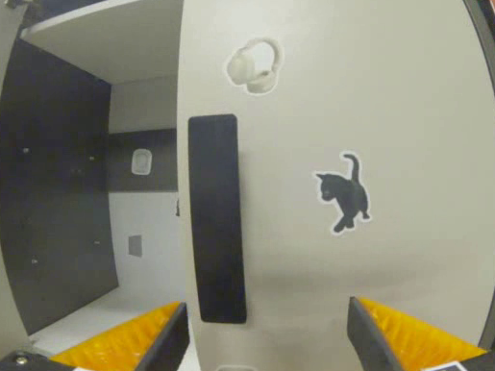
Operator: Which lateral direction should the black cat sticker at (341,190) be displaced in so that it is horizontally centred in the frame, the camera remaining stationary?
Robot: left
Operator: is the long black bar handle too wide for a gripper opening of 2 cm? True or false?
Robot: true
Operator: Look at the black cat sticker at (341,190): is the long black bar handle to its left or its right in the photo?
Robot: left
